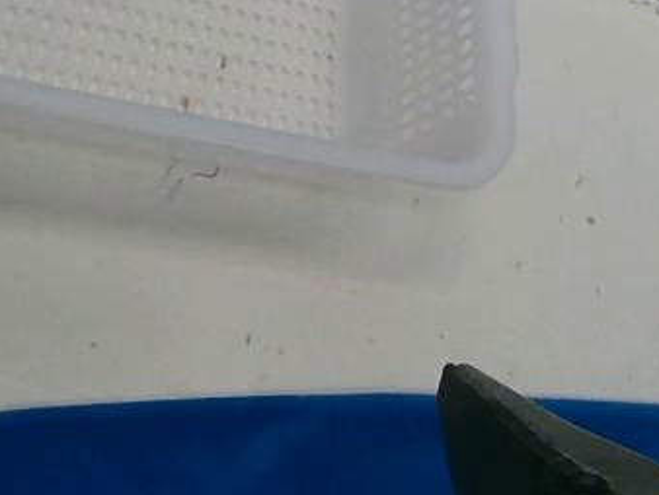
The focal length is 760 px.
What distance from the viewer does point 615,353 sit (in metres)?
0.479

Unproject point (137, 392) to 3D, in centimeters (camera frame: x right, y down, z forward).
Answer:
(-9.1, 6.9, 35.2)

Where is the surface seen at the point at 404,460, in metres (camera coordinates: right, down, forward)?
(0.038, 0.109, 0.392)

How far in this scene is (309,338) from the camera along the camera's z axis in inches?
15.64

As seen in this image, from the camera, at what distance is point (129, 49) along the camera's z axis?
40.1cm

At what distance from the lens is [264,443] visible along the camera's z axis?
0.364m

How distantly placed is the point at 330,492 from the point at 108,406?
11.6 cm

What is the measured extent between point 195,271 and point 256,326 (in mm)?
42

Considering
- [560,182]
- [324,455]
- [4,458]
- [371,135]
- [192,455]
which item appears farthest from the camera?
[560,182]

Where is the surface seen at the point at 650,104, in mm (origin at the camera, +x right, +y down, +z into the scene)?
(226, -101, 558)

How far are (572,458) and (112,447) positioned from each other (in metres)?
0.277

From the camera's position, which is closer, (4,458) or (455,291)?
(4,458)

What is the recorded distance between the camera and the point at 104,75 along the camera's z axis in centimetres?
39.0

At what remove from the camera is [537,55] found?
527 millimetres

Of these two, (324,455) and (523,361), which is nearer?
(324,455)

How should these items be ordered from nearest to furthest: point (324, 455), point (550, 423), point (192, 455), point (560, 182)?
point (550, 423) < point (192, 455) < point (324, 455) < point (560, 182)

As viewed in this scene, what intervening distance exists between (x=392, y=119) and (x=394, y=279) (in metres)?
0.088

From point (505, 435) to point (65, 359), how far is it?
27.5 centimetres

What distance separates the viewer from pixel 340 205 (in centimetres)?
42.9

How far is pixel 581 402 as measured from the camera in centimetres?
45.1

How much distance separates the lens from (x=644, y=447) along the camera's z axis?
459 millimetres

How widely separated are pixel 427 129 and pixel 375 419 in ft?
0.494
